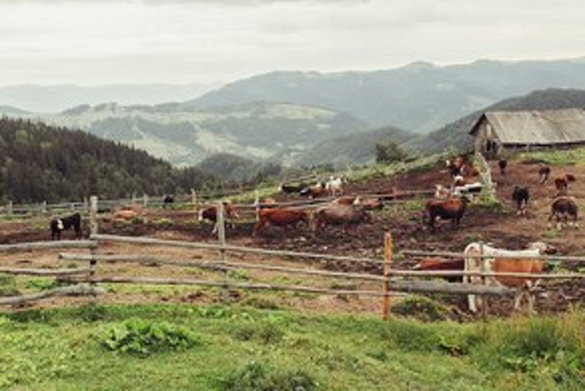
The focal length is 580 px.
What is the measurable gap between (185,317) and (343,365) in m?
3.75

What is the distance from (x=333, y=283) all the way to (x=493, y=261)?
4.15 meters

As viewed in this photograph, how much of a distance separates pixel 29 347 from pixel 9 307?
3.29 m

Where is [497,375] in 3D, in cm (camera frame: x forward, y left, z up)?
(879, -300, -263)

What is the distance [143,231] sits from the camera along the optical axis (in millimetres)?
25843

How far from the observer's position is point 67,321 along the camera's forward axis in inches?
423

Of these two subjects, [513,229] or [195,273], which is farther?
[513,229]

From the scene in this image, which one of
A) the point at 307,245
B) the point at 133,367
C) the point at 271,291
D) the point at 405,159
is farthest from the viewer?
the point at 405,159

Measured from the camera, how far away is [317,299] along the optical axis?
13904 millimetres

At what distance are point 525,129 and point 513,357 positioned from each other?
158 ft

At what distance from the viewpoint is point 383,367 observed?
8.57 metres

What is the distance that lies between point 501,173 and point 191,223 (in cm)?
2006

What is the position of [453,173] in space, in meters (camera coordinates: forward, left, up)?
(35.20, -9.63, 1.36)

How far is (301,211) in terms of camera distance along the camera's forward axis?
23.3m

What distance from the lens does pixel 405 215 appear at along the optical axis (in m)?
25.5

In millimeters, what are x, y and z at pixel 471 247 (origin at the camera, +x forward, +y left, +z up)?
(13882, -4188, -1203)

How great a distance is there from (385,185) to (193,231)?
54.1 ft

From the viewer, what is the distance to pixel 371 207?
27.4 meters

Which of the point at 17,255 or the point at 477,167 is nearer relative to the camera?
the point at 17,255

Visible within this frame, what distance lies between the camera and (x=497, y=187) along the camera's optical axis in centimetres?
3250

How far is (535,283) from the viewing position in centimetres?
1401

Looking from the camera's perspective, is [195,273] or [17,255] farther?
[17,255]

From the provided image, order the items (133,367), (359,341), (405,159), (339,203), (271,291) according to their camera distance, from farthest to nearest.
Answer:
1. (405,159)
2. (339,203)
3. (271,291)
4. (359,341)
5. (133,367)
